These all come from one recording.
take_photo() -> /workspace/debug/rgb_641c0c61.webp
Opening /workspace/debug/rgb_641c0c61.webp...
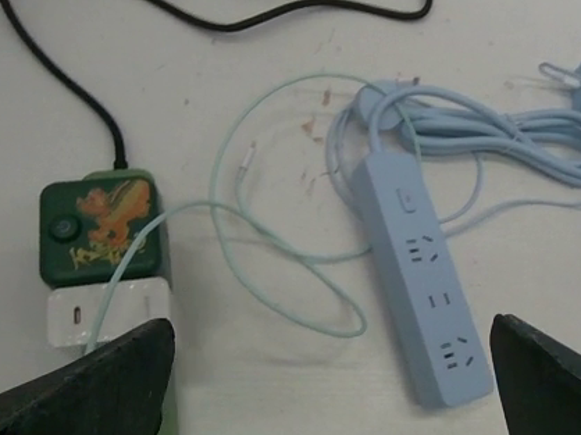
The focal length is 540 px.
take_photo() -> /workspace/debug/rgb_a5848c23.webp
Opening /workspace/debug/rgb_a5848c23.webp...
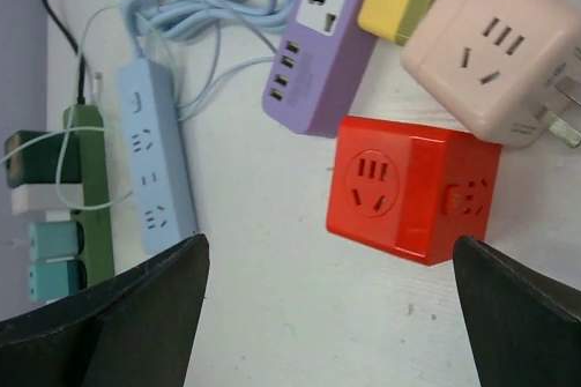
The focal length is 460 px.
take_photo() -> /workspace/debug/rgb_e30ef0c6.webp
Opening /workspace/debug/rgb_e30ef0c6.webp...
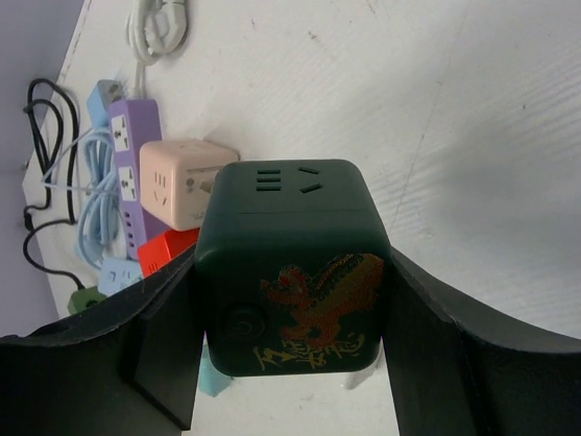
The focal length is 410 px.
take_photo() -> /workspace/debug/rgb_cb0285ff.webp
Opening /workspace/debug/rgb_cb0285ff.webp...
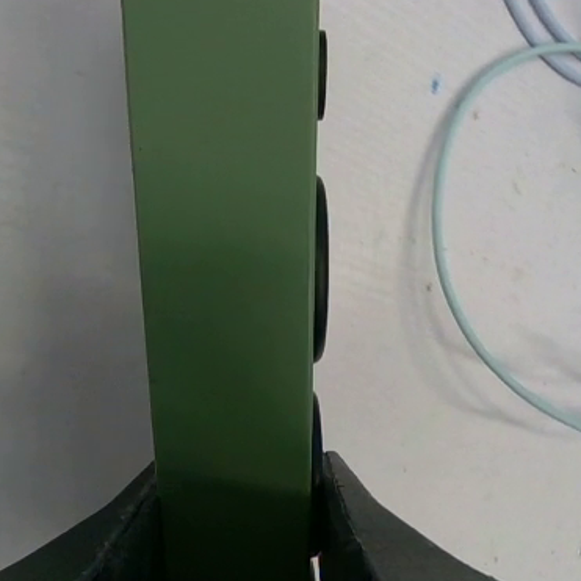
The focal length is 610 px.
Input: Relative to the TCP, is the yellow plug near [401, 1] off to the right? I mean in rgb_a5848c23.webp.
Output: yep
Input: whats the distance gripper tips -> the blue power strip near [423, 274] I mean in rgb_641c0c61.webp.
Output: My estimate: 20.5 centimetres.
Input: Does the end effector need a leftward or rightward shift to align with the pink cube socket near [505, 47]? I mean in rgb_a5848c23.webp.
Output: It's right for the pink cube socket near [505, 47].
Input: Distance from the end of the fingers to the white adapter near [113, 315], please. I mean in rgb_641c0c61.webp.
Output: It's 15.4 centimetres.
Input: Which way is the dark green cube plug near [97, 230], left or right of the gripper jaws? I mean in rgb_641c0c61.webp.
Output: Left for the dark green cube plug near [97, 230].
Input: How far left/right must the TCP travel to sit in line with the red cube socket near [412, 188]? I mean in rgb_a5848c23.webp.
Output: Looks like 3.4 centimetres right.
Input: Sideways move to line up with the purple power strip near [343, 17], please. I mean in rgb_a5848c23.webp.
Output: 0.6 centimetres right, more or less.
